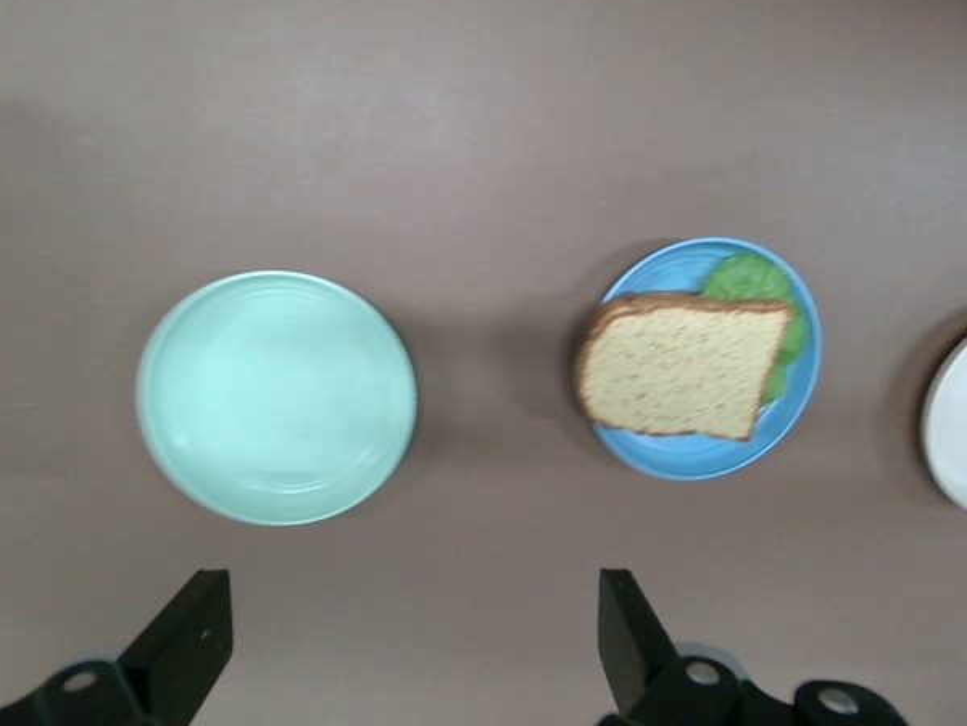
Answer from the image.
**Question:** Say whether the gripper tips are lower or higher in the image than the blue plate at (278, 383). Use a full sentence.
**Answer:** In the image, the gripper tips appear lower than the blue plate at (278, 383).

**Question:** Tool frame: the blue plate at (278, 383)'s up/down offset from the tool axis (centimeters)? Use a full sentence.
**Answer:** Measured in the wrist cam image, the blue plate at (278, 383)'s vertical distance from the end effector's aim line is 0.6 centimetres up.

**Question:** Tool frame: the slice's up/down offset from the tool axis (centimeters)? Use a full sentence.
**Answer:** Measured in the wrist cam image, the slice's vertical distance from the end effector's aim line is 2.2 centimetres up.

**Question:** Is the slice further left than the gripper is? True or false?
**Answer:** false

